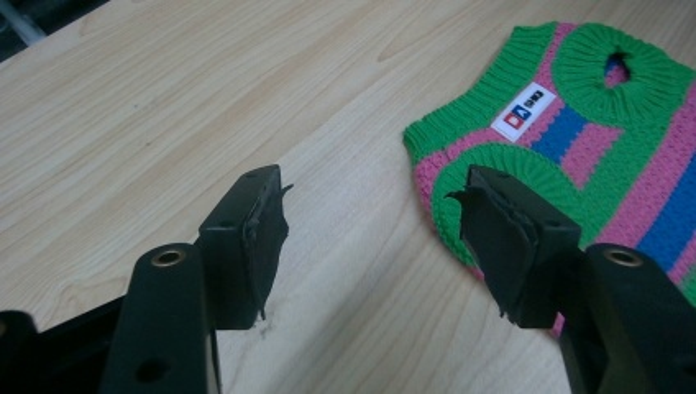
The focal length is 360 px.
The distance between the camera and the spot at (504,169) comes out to 163 millimetres.
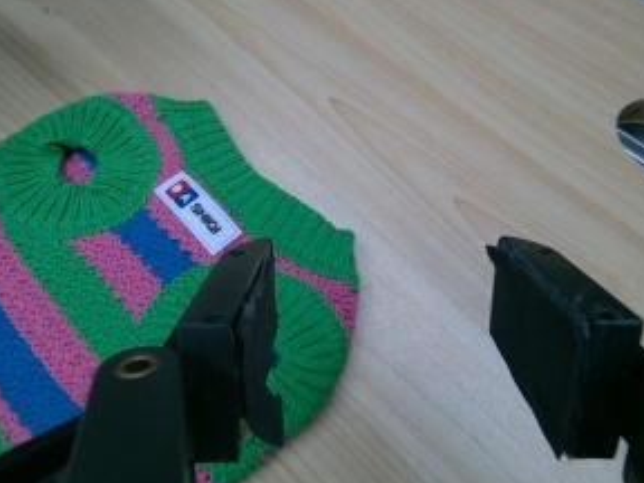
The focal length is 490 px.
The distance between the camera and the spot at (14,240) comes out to 182 millimetres.
